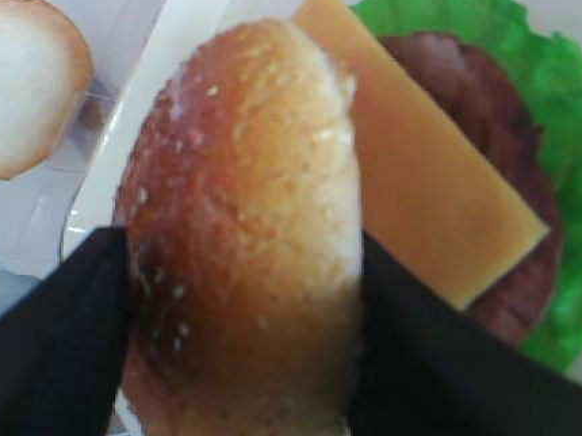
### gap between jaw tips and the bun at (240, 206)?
0.027m.

